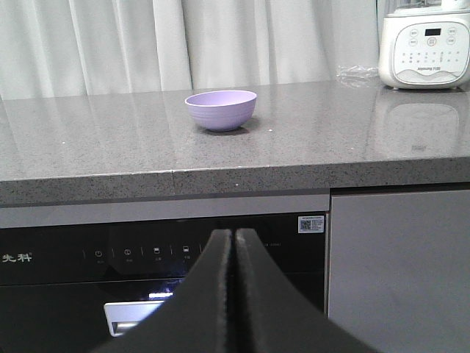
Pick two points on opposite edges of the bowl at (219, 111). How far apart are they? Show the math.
Physical size: about 11.4 cm
Edges: (189, 111), (253, 111)
Size in the image = 253 - 189 = 64 px
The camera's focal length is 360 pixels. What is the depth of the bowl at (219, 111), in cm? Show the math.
Distance = focal length * physical size / size in the image = 360 * 11.4 / 64 = 64.1 cm
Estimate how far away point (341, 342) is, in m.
0.062
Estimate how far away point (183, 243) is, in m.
0.580
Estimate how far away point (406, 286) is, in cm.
59.5
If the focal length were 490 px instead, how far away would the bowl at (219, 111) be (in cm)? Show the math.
Distance = focal length * physical size / size in the image = 490 * 11.4 / 64 = 87.3 cm
